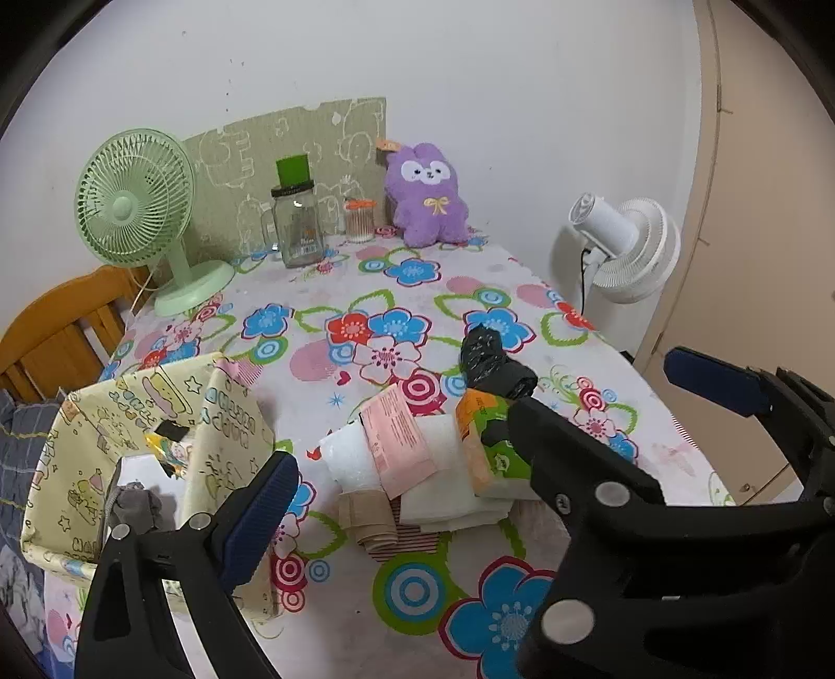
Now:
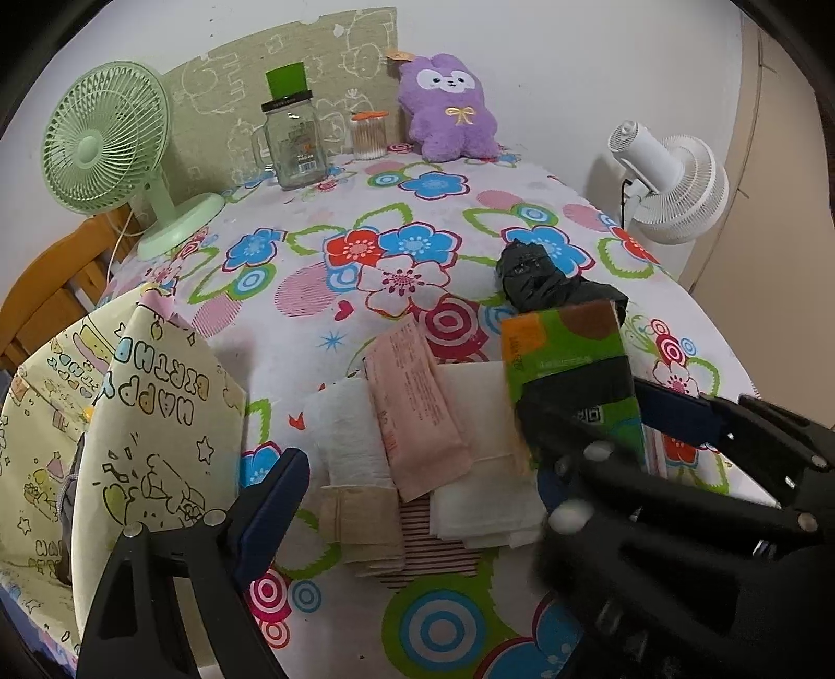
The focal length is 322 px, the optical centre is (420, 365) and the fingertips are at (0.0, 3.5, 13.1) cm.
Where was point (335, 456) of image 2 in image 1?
[342, 474]
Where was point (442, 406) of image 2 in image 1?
[416, 436]
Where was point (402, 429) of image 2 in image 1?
[389, 453]
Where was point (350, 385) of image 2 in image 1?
[351, 429]
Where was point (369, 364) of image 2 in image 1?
[364, 416]
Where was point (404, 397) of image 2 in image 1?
[390, 433]
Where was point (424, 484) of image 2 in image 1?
[402, 486]
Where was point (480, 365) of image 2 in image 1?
[440, 416]
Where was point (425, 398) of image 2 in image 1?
[405, 433]
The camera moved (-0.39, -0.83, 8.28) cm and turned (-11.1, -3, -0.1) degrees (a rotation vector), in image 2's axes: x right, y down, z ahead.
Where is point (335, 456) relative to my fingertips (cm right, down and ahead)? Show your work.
In image 1: (342, 474)
Lens distortion: too large to triangulate
Estimated depth ≈ 13.6 cm
Right of the camera ≈ -3.8 cm
Down from the camera ≈ 4.1 cm
Offset = (right, down, depth) − fingertips = (-3.8, 4.1, 13.6) − (0.0, 3.5, 13.1) = (-3.8, 0.6, 0.5) cm
Between the fingers? maybe
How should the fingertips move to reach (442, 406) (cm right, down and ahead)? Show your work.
In image 1: (416, 436)
Lens distortion: too large to triangulate
Estimated depth ≈ 14.0 cm
Right of the camera = (x − centre x) × depth / focal length = (442 − 420) × 14.0 / 322 = 1.0 cm
Down from the camera = (y − centre y) × depth / focal length = (406 − 365) × 14.0 / 322 = 1.8 cm
Offset = (right, down, depth) − fingertips = (1.0, 1.8, 14.0) − (0.0, 3.5, 13.1) = (1.0, -1.7, 0.9) cm
Between the fingers? maybe
